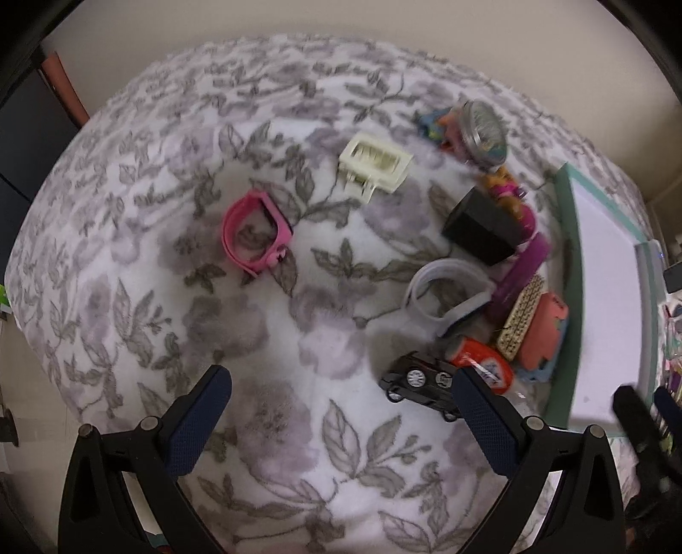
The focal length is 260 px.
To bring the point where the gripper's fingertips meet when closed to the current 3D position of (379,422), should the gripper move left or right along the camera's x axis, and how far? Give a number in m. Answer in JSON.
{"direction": "right", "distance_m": 0.026}

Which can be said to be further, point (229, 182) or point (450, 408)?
point (229, 182)

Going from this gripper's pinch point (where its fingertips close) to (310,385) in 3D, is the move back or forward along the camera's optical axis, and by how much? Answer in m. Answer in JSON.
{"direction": "forward", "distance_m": 0.030}

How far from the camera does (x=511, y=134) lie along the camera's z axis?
23.6 centimetres

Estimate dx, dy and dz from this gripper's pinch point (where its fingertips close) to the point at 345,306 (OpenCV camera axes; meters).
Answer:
(0.004, -0.026, 0.045)

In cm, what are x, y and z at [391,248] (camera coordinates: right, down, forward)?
(3.8, -3.3, 18.8)

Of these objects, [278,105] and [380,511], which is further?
[278,105]

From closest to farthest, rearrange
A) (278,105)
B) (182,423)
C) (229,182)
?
1. (182,423)
2. (229,182)
3. (278,105)

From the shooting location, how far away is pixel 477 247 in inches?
6.95

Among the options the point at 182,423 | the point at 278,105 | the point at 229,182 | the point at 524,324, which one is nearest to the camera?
the point at 182,423

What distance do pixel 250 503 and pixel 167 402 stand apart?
0.096 m

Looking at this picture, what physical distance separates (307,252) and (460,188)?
15.0 centimetres

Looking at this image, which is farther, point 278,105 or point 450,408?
point 278,105

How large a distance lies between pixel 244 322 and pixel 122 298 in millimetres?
128

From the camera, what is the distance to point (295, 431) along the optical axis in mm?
152

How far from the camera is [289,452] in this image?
0.483 ft

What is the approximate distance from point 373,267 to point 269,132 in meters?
0.173

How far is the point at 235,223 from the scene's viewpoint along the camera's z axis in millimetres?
187

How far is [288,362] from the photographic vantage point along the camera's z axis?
0.541 feet

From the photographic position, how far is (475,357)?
0.482 ft

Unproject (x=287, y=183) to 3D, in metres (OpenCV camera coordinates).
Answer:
(-0.044, -0.092, 0.203)

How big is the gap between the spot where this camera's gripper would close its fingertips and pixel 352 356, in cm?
3.8

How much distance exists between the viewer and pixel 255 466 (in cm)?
14.3

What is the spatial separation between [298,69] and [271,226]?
0.896 feet

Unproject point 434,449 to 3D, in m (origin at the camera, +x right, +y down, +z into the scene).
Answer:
(0.065, 0.108, 0.149)

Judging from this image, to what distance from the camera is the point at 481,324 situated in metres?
0.173

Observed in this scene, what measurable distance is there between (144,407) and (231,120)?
298 millimetres
